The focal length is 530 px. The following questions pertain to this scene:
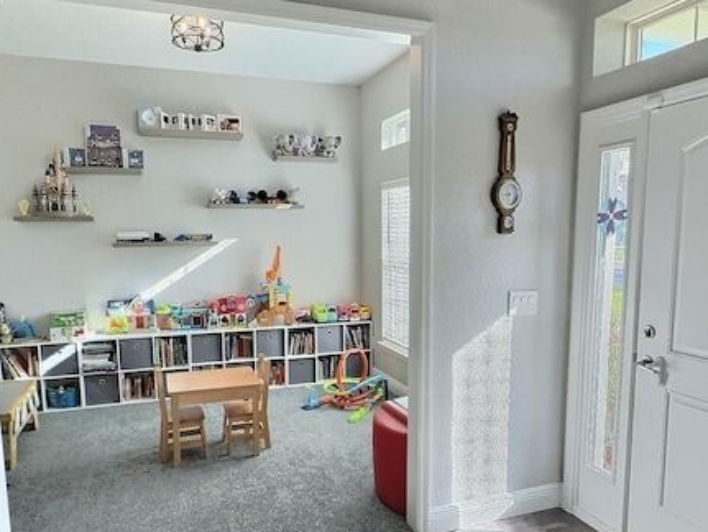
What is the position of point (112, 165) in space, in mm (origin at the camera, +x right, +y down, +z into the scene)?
(-2197, -905, 4937)

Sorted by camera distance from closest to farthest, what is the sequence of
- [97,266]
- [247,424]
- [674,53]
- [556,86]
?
[674,53], [556,86], [247,424], [97,266]

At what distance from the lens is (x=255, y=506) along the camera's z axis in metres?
2.92

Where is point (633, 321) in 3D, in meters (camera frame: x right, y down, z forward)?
(1.30, 0.26, 2.44)

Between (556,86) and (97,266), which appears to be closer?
(556,86)

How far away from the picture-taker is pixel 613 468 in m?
2.53

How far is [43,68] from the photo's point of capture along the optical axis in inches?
191

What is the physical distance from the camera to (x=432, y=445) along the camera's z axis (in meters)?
2.55

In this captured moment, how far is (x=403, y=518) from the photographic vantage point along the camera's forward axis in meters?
2.76

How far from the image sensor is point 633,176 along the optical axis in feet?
7.99

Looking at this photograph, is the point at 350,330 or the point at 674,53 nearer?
the point at 674,53

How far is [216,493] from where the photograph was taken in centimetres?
309

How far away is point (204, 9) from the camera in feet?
7.08

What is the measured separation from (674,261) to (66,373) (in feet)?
15.6

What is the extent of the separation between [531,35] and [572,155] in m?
0.62

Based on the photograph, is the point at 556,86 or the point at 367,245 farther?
the point at 367,245

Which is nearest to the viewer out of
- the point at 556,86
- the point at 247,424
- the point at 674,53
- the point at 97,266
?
the point at 674,53

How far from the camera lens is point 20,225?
485cm

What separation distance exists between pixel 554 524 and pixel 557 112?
83.5 inches

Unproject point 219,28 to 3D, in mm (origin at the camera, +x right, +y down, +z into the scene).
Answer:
(-916, -1605, 3752)

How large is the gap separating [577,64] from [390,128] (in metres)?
2.62

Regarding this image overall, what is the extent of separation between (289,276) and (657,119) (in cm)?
393

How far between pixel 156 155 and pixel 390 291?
8.54 ft
